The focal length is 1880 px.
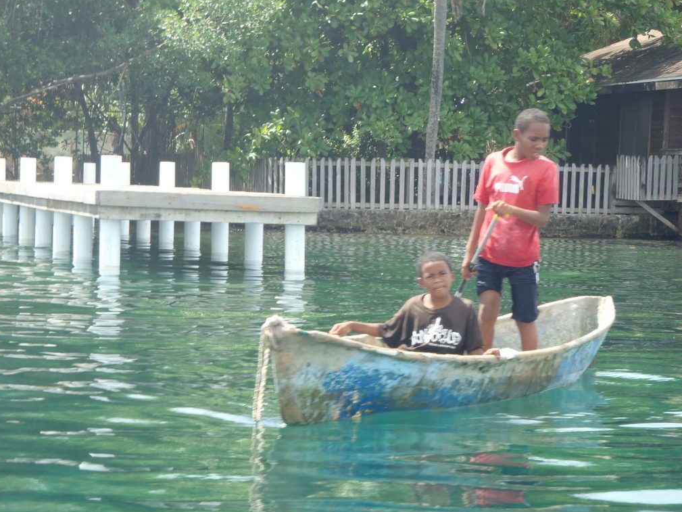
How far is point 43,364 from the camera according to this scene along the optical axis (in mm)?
13645

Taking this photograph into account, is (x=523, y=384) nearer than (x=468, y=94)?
Yes

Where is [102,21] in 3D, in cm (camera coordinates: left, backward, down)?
(578, -4561, -566)

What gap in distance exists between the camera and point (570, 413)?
12.0 m

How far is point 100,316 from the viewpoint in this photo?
1780 centimetres

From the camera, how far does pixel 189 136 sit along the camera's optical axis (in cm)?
5754

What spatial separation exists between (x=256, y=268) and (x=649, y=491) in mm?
17936

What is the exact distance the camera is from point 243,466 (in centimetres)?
932

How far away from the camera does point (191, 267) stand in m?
26.9

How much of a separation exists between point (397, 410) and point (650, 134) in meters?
35.3

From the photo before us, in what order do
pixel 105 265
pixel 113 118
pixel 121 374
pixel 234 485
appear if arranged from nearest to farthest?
pixel 234 485 → pixel 121 374 → pixel 105 265 → pixel 113 118

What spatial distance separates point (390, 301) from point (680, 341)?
15.0 ft

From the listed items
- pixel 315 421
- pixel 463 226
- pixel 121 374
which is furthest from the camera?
pixel 463 226

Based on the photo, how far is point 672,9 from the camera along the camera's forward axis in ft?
164

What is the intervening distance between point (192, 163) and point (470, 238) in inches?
1525

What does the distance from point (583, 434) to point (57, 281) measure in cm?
1260

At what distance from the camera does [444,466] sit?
9.49m

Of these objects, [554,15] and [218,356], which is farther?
[554,15]

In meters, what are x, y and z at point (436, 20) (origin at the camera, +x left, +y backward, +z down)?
(-2.11, -41.32, -5.16)

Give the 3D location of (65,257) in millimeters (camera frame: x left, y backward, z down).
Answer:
(4001, -27383, 20)

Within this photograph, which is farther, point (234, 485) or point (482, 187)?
point (482, 187)

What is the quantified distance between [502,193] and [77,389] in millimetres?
3226

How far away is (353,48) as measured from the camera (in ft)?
146
